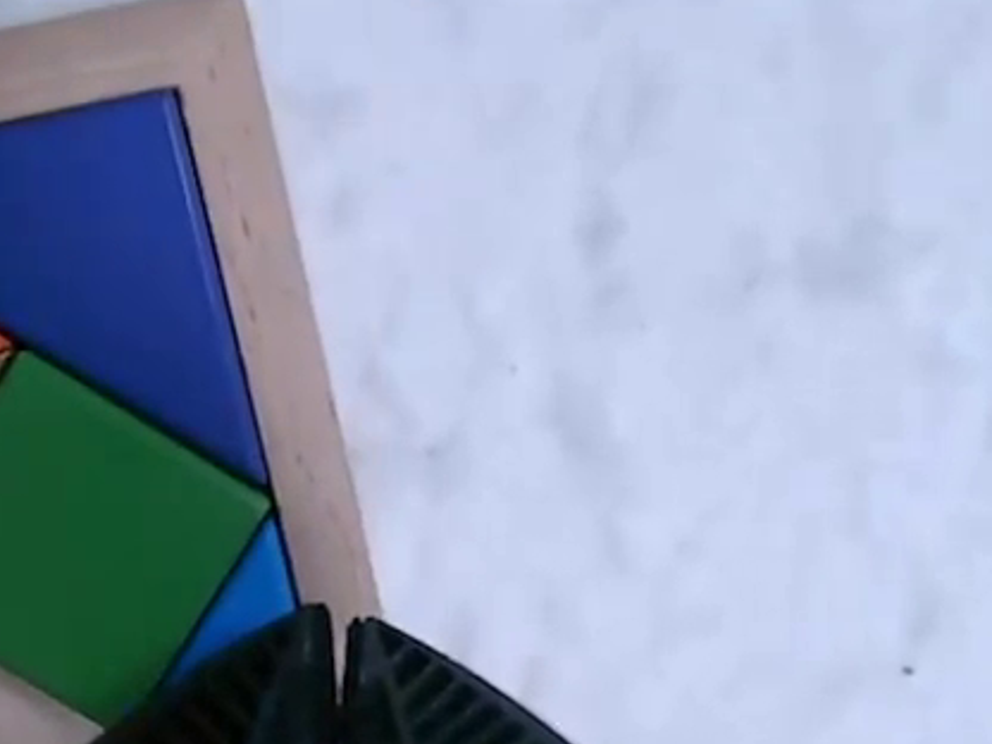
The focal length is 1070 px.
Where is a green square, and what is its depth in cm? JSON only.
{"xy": [72, 530], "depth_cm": 13.7}
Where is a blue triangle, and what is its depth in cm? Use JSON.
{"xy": [51, 230], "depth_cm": 13.2}
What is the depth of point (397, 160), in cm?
14.2
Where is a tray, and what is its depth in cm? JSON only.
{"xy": [289, 408], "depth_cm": 13.8}
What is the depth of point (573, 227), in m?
0.14
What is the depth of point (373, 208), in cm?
14.2
